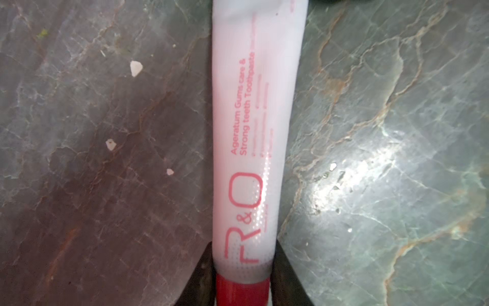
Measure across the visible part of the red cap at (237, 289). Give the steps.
True size ≈ 2.4 cm
Opposite edges: (216, 289), (269, 289)
Apparent size = 269 - 216 = 53 px
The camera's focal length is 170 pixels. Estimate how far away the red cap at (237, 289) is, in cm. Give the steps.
Distance from the camera = focal length · true size / apparent size = 170 · 2.4 / 53 = 7.7 cm
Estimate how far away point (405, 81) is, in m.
0.087
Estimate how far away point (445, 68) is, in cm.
8.4
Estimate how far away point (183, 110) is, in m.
0.104
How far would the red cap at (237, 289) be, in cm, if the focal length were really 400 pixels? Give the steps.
Distance from the camera = focal length · true size / apparent size = 400 · 2.4 / 53 = 18.1 cm
